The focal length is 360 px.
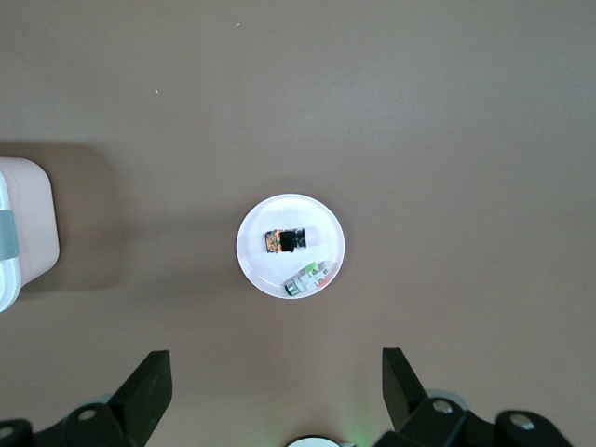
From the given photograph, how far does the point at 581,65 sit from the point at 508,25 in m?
0.14

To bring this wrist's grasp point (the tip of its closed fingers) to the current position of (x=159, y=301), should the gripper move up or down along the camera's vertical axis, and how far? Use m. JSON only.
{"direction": "down", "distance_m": 0.078}

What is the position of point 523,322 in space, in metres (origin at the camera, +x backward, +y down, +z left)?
(-0.664, 0.182, -0.416)

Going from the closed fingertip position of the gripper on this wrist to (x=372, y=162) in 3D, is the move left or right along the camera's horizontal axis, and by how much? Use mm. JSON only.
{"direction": "right", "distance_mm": 132}

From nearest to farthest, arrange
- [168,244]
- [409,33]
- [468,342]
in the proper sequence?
[409,33] < [168,244] < [468,342]

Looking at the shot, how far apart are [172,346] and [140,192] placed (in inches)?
11.43

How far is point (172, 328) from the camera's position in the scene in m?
0.66

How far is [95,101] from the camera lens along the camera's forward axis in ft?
1.91

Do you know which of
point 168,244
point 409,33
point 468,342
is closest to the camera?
point 409,33

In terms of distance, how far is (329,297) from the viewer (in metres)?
0.65

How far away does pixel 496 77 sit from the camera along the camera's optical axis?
1.903ft

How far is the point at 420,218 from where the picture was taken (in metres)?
0.62

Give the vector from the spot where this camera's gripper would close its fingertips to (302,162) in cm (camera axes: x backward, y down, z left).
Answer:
(-44.1, -16.4, -1.5)

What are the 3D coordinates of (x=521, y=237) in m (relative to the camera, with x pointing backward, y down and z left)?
(-0.632, 0.021, -0.393)

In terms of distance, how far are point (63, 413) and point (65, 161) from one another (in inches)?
19.15

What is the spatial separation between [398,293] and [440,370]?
0.588ft

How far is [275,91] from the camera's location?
58.2cm

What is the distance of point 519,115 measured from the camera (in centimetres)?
59.2

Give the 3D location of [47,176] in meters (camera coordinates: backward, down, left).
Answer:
(-0.595, -0.081, 0.422)

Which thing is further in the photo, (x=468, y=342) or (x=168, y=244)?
(x=468, y=342)

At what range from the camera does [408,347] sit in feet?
2.21

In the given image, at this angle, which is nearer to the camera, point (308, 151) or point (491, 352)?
point (308, 151)

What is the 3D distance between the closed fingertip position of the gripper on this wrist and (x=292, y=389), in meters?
0.58

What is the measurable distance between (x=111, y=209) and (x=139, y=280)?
0.438 feet

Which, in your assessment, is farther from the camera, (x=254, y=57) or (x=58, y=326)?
(x=58, y=326)

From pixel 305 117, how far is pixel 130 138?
0.957ft

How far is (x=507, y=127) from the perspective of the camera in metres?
0.59
